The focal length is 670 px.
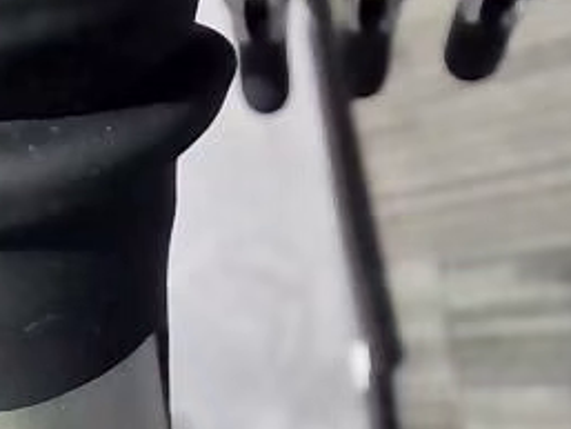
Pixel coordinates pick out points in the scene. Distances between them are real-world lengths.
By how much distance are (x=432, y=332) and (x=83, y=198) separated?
62.1 cm

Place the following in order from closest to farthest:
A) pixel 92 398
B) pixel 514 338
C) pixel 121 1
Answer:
pixel 121 1 → pixel 92 398 → pixel 514 338

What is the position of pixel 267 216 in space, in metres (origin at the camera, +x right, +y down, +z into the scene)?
(-0.014, 0.003, 0.530)

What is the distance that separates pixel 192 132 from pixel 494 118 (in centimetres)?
57.1

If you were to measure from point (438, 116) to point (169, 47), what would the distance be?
59.3 cm

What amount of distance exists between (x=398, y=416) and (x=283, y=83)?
0.556 meters

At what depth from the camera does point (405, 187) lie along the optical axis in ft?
2.136

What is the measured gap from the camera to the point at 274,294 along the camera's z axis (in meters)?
0.524

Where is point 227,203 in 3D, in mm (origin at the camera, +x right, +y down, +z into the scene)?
(-42, -7, 492)

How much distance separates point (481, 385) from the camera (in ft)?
2.048

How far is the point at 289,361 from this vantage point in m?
0.525

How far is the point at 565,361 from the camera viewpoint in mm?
579

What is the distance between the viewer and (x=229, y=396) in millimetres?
465

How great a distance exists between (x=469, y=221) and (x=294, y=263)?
17.9cm

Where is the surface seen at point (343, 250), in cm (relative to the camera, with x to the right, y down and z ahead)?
(5.3, 3.3, 61.3)

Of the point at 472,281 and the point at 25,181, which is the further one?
the point at 472,281

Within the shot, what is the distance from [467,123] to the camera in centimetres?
61.0

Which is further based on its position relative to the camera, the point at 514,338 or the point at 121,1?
the point at 514,338

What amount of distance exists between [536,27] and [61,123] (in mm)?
585

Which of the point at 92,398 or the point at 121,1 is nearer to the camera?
the point at 121,1

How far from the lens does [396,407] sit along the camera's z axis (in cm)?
64.9

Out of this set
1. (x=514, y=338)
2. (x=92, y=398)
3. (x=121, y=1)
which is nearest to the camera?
(x=121, y=1)

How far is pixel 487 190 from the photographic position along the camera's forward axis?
0.604 m
